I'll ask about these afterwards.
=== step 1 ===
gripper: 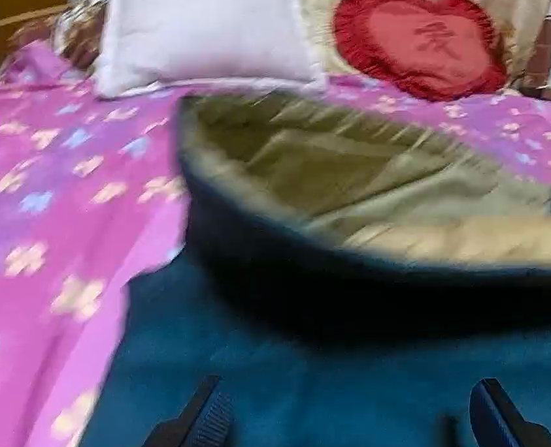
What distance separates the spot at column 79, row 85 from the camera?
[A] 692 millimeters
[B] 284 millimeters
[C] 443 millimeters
A
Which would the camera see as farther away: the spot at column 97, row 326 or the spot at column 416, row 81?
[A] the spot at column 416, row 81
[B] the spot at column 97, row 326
A
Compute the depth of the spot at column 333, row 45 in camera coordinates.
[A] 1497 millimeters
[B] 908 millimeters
B
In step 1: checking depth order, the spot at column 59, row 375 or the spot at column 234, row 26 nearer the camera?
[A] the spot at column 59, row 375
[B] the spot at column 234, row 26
A
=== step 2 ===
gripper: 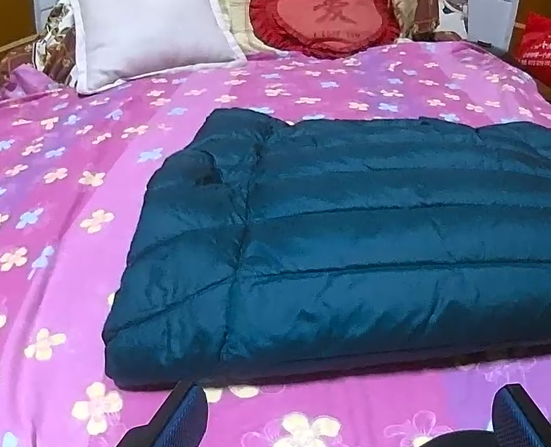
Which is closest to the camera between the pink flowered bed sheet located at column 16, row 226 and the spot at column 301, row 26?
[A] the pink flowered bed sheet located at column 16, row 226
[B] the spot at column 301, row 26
A
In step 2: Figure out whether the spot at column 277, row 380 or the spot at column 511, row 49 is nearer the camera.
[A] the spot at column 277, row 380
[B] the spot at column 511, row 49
A
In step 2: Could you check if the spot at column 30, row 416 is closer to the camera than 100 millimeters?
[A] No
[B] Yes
A
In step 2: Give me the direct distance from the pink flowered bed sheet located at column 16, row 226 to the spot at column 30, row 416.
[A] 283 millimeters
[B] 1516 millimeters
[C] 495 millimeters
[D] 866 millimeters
A
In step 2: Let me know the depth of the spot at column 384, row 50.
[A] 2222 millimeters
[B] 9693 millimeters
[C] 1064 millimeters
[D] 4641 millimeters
C
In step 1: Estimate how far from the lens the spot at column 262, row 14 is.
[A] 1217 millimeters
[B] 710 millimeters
B
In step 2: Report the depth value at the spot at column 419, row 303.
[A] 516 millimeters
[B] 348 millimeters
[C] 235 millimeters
C
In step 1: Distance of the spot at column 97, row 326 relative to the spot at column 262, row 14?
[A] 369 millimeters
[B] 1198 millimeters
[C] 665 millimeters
C
